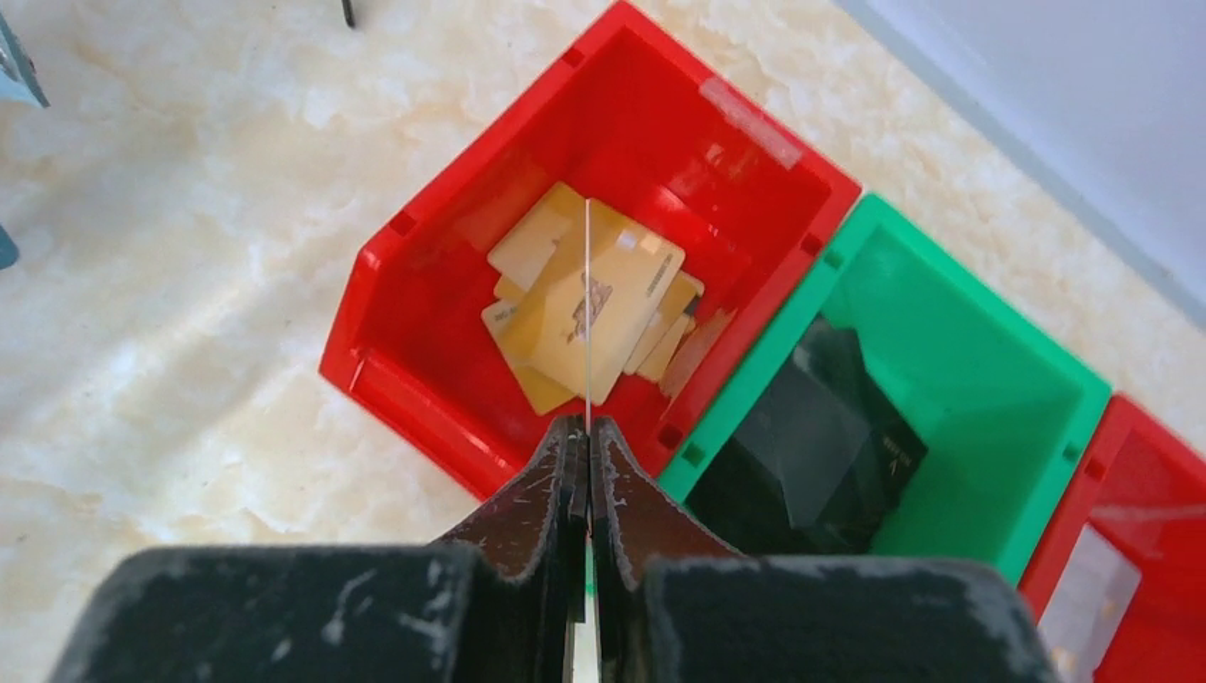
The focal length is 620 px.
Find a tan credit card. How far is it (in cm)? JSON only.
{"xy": [634, 256], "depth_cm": 29.0}
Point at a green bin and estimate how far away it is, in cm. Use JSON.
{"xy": [999, 397], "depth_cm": 25.8}
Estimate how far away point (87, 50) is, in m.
0.28
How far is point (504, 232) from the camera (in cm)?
28.0
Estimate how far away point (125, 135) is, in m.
0.27
